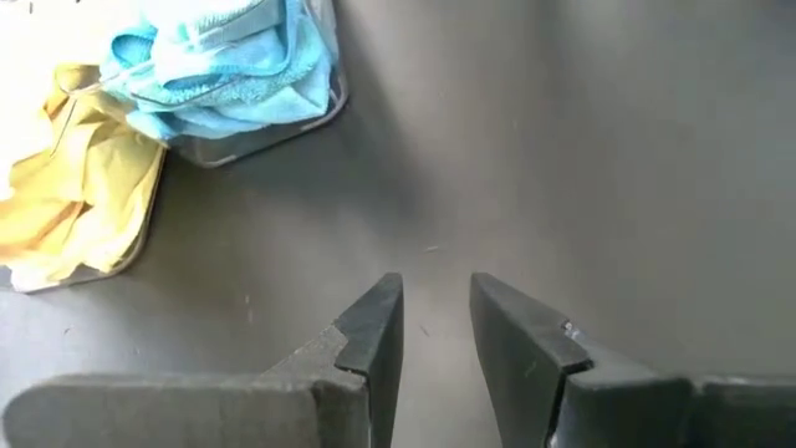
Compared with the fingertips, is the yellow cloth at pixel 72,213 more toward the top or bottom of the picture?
top

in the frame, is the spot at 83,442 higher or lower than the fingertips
lower

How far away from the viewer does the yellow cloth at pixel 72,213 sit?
30.8 cm

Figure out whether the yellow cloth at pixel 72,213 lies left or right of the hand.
left

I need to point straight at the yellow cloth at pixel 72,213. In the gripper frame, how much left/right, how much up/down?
left 26.5 cm, down 3.9 cm

